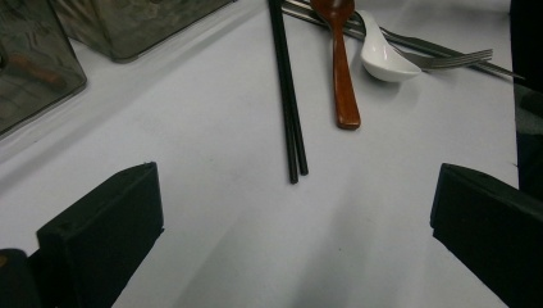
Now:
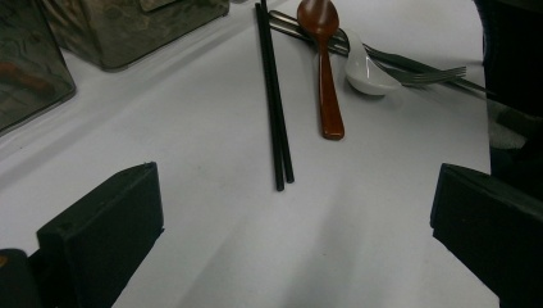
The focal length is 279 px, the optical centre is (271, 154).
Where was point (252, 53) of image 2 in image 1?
[264, 39]
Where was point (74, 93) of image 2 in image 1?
[86, 85]
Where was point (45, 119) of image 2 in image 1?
[58, 112]
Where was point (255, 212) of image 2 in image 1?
[268, 205]
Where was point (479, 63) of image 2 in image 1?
[506, 44]
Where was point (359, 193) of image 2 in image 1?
[375, 185]
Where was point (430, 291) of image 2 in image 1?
[451, 289]
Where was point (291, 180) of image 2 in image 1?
[305, 172]
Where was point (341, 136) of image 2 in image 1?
[357, 126]
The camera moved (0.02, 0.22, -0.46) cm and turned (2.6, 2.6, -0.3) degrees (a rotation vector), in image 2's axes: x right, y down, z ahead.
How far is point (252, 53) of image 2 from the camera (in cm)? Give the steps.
In image 1: (264, 39)
Lens distortion: small
With the camera's turn undone = (264, 39) rotated by (-2.6, -2.6, 0.3) degrees = (252, 53)
Parallax in x = 252 - 252 = 0 px, too small to triangulate
Estimated depth ≈ 24.4 cm
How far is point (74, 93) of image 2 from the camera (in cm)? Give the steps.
In image 1: (86, 85)
Lens distortion: small
With the camera's turn undone = (86, 85) rotated by (-2.6, -2.6, 0.3) degrees = (70, 95)
Parallax in x = 70 - 74 = -4 px, too small to triangulate
Estimated depth ≈ 17.9 cm
